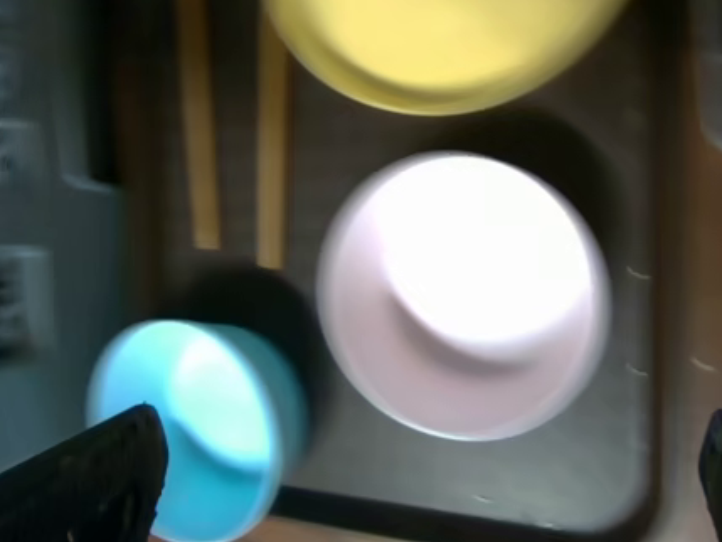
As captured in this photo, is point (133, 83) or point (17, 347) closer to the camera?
point (17, 347)

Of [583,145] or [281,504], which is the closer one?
[583,145]

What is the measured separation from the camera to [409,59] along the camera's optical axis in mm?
272

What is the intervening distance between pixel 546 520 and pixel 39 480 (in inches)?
9.87

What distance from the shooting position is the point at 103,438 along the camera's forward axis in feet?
0.28

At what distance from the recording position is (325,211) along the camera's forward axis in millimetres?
302

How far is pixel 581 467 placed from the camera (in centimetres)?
25.3

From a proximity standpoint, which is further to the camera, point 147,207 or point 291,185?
point 147,207

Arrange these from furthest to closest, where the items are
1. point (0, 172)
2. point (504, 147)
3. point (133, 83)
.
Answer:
point (133, 83) → point (0, 172) → point (504, 147)

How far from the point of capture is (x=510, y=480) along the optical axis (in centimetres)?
26.9

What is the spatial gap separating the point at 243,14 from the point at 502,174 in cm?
18.9

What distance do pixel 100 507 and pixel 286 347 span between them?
0.24 m

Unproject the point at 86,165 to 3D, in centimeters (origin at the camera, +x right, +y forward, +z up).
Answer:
(-16.2, 34.5, 6.3)

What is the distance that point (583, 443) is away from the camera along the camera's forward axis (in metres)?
0.25

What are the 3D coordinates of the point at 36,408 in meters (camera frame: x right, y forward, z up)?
(-0.175, 0.320, -0.074)

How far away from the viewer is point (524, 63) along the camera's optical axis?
0.24 metres

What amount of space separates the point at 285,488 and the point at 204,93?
0.24 m

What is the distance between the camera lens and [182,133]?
34.0 cm

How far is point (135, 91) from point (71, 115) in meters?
0.04

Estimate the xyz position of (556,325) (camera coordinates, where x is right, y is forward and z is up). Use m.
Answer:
(0.091, 0.245, -0.025)

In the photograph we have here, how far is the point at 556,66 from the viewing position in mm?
229

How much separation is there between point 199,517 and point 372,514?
0.10 m

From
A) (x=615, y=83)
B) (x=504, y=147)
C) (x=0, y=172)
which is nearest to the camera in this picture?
(x=615, y=83)
